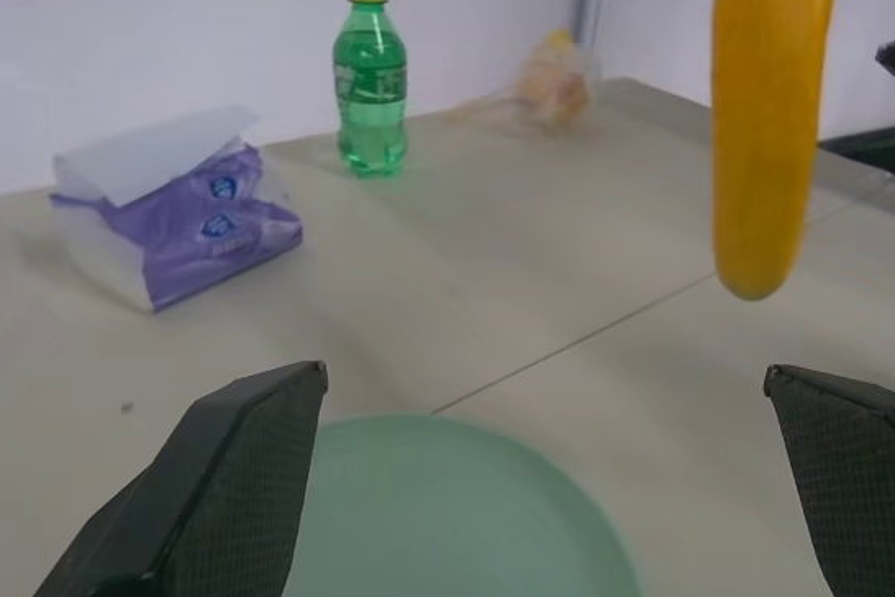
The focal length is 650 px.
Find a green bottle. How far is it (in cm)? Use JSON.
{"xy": [369, 51], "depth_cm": 51.9}
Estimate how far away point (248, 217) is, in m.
0.44
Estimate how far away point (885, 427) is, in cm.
7.1
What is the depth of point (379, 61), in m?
0.52
